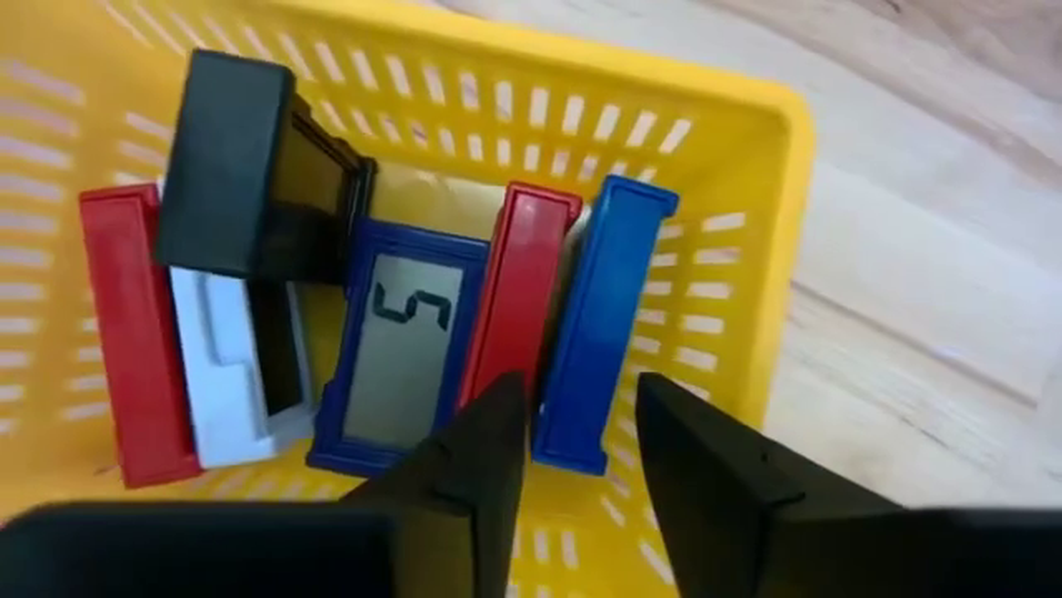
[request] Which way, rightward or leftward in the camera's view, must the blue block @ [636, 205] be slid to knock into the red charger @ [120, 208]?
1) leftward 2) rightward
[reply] 1
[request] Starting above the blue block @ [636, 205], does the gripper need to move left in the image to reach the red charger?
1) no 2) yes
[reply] 2
